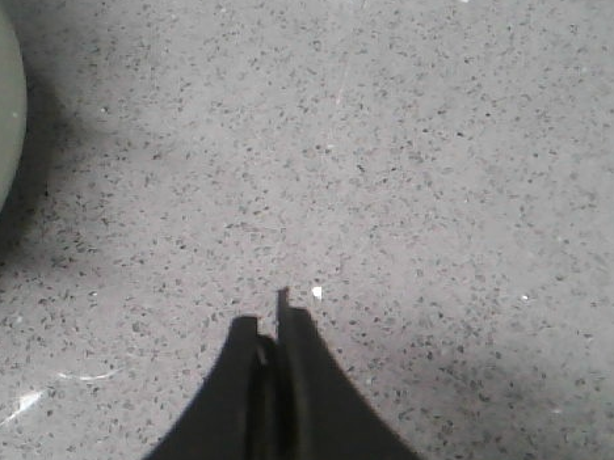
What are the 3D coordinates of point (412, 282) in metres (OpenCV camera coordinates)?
(0.044, 0.022, 0.276)

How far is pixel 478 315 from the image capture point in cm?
27.2

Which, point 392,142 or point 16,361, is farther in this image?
point 392,142

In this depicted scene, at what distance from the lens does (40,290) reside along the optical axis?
27.1 cm

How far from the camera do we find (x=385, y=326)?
10.58 inches

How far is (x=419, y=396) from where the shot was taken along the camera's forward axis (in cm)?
25.9

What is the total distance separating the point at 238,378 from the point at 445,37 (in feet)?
0.91

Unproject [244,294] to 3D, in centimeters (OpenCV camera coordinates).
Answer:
(-2.6, 2.7, 27.3)

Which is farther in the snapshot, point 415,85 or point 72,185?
point 415,85

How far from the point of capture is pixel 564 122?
0.31 m

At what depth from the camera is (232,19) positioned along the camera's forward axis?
1.083 feet

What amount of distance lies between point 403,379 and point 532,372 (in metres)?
0.05

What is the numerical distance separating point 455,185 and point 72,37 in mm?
207

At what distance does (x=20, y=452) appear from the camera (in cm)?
24.7

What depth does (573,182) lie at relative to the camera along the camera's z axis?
0.30 meters

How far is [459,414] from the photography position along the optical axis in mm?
256

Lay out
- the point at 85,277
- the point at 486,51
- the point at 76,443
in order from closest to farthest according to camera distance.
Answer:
the point at 76,443
the point at 85,277
the point at 486,51

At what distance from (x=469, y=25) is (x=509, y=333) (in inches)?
6.20

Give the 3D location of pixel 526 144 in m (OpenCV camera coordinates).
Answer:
(0.100, -0.039, 0.303)

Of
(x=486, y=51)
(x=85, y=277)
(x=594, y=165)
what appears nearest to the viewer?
(x=85, y=277)

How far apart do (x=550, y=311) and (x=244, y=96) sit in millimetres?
166

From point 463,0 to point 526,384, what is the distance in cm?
19.3

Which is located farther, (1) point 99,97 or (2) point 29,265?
(1) point 99,97
